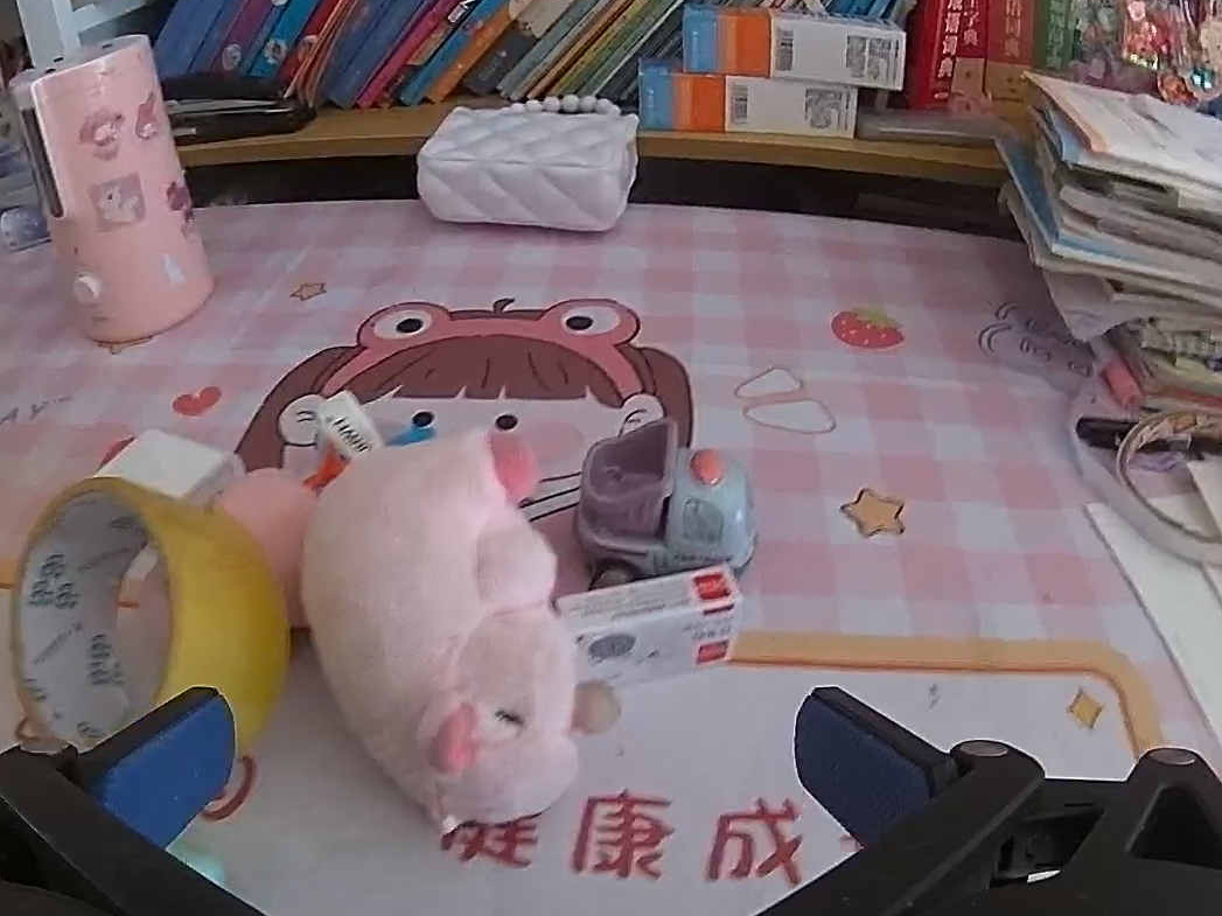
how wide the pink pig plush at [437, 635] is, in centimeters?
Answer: Something like 6.5cm.
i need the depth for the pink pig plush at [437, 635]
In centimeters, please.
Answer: 20.8cm.
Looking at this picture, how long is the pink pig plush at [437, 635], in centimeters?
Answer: Maybe 10.1cm.
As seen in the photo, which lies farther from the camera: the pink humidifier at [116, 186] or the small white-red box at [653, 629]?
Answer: The pink humidifier sits farther back.
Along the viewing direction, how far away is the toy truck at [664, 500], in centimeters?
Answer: Somewhere near 26.7cm.
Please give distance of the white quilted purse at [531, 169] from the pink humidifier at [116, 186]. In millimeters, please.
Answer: approx 223mm
